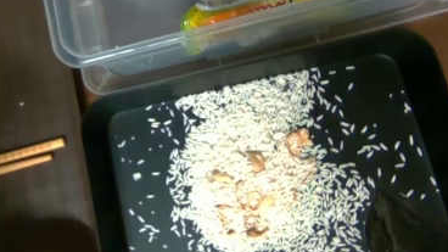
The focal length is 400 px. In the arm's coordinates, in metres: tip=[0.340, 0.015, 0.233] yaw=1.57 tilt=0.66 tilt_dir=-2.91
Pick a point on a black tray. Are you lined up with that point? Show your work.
Black tray: pixel (434, 123)
Where the gripper would land if lowered vertically: (217, 180)
Offset right in the picture ≈ 0.163 m
Offset up in the picture ≈ 0.044 m
Picture right, in the arm's axes = (cos(yaw), sin(yaw)) = (cos(1.57), sin(1.57)) = (0.001, 1.000)
Picture up, in the arm's axes = (-sin(yaw), cos(yaw)) = (-1.000, 0.001)
Move = offset right · picture right + offset up · picture up = 0.163 · (0.001, 1.000) + 0.044 · (-1.000, 0.001) = (-0.044, 0.163) m
Goal = tip + move = (0.340, 0.015) + (-0.044, 0.163) = (0.296, 0.178) m
Length of the move = √((-0.044)² + 0.163²) = 0.169 m
Lined up (within 0.02 m)? 0.169 ≥ 0.02, so no
